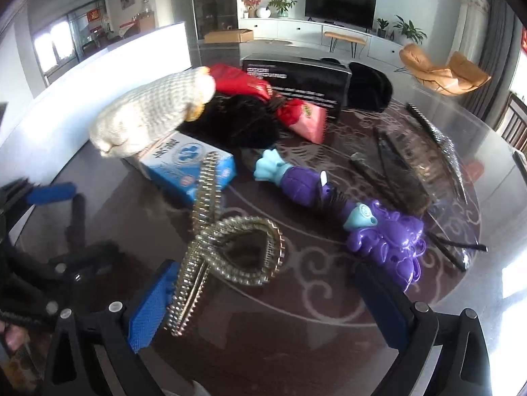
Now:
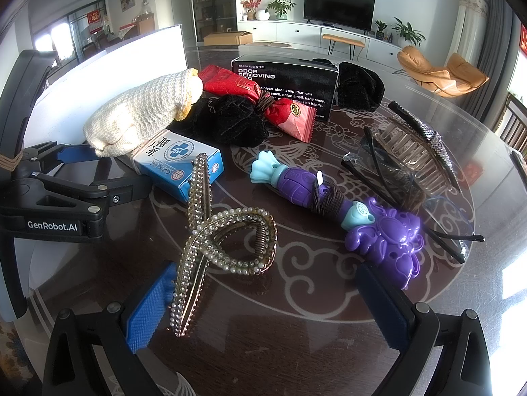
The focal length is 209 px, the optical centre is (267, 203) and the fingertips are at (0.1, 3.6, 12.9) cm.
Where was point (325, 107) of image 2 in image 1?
[336, 107]
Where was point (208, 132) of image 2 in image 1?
[219, 134]
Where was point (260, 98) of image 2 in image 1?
[271, 98]
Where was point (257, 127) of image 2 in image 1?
[269, 128]
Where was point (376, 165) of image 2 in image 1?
[383, 166]
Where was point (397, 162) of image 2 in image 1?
[407, 164]
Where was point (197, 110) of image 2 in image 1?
[207, 110]
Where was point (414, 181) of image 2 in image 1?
[420, 184]
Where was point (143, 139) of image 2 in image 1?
[151, 141]
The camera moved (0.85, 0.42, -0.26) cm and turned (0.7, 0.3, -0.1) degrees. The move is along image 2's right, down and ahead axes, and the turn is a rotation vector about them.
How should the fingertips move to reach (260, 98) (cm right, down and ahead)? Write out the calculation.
Match in image 1: (271, 98)
Lens distortion: too large to triangulate
Depth by eye ≈ 16.4 cm
Right of the camera ≈ -0.6 cm
Down from the camera ≈ -9.0 cm
From the fingertips = (right, down, depth) - fingertips = (-0.6, -9.0, 16.4) - (0.1, 3.6, 12.9) = (-0.7, -12.6, 3.5) cm
Would the fingertips close on that exact spot? no
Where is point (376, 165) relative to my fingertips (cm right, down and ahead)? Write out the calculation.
Match in image 1: (383, 166)
Lens distortion: too large to triangulate
Depth by eye ≈ 14.6 cm
Right of the camera ≈ 8.5 cm
Down from the camera ≈ -3.0 cm
From the fingertips = (right, down, depth) - fingertips = (8.5, -3.0, 14.6) - (0.1, 3.6, 12.9) = (8.4, -6.6, 1.7) cm
Would the fingertips close on that exact spot? no
